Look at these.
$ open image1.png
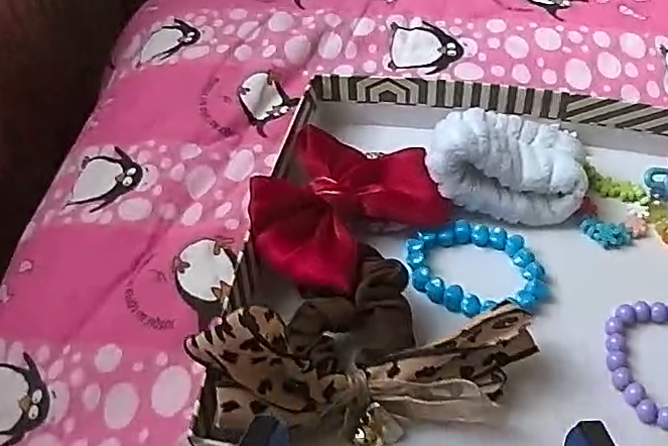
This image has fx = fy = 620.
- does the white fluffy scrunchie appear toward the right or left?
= right
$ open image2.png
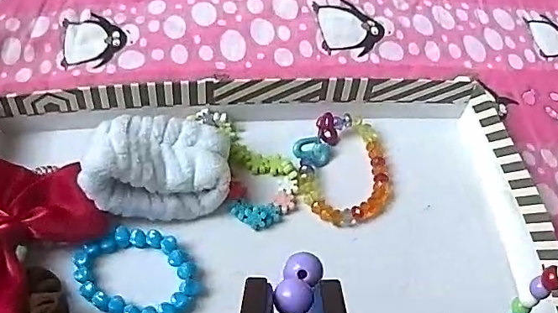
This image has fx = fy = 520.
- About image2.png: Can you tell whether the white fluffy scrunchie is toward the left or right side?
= left
